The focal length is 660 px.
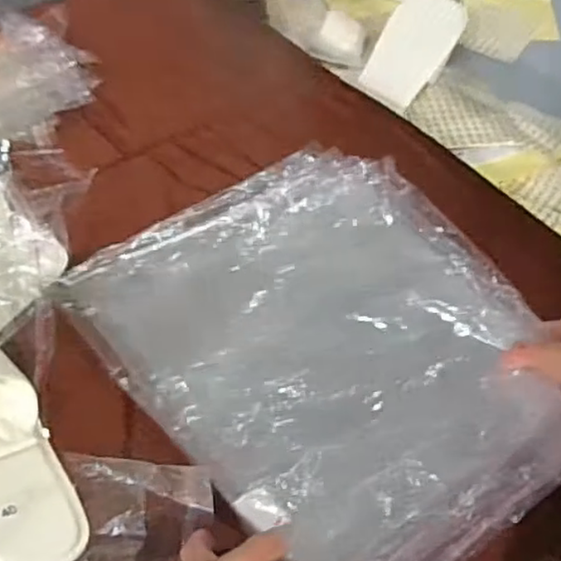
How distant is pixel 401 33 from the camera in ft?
3.475

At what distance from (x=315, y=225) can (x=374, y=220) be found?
0.059 meters

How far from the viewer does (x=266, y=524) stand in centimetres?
46.9

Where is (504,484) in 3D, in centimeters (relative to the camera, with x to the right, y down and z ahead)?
(17.4, 15.8, 48.4)

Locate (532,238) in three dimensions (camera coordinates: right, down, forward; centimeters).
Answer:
(28.3, -4.7, 73.5)

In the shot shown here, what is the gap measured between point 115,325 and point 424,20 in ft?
2.409

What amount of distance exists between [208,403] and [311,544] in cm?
14.6

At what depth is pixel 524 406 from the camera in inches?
20.23

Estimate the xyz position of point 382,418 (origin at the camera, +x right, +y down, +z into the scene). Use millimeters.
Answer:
(84, 114, 533)

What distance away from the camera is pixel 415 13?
1071mm

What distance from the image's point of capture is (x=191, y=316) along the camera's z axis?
59.2 centimetres

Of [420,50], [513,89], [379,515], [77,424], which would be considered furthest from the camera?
[513,89]

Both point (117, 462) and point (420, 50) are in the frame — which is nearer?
point (117, 462)

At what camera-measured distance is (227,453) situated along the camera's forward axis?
51.4cm

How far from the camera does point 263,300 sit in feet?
1.985

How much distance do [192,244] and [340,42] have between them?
606 millimetres

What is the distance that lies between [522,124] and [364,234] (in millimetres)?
511

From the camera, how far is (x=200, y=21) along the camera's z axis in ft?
3.506

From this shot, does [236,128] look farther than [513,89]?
No

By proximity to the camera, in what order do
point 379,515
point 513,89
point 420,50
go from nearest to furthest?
point 379,515 → point 420,50 → point 513,89

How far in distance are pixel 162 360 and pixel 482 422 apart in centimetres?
26.9

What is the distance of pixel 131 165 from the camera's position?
79.4 cm

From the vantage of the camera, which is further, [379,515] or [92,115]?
[92,115]
